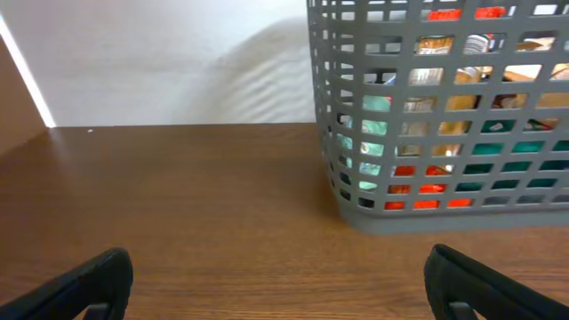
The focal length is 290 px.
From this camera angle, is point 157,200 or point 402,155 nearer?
point 402,155

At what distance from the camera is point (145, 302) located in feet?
0.881

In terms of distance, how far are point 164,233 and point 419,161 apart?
0.962 ft

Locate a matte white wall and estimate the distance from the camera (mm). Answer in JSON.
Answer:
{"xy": [179, 62], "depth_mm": 570}

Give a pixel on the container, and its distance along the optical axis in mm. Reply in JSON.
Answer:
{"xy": [462, 218], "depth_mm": 326}

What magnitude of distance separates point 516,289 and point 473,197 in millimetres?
266

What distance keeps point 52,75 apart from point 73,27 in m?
0.122

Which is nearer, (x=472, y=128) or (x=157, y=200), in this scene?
(x=472, y=128)

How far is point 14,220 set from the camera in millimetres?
373

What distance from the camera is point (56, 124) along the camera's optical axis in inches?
25.59

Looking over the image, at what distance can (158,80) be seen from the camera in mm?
590

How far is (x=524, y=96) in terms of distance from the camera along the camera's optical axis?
230 mm

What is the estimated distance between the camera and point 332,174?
33.3 centimetres

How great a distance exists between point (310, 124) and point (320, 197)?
0.814ft

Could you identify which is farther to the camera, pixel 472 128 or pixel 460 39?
pixel 472 128

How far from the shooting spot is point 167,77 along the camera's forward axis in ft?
1.921

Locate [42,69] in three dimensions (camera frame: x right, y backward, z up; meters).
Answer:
(-0.499, -0.588, 0.188)

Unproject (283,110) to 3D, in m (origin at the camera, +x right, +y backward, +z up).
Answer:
(-0.003, -0.614, 0.107)

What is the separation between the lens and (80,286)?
0.071 meters
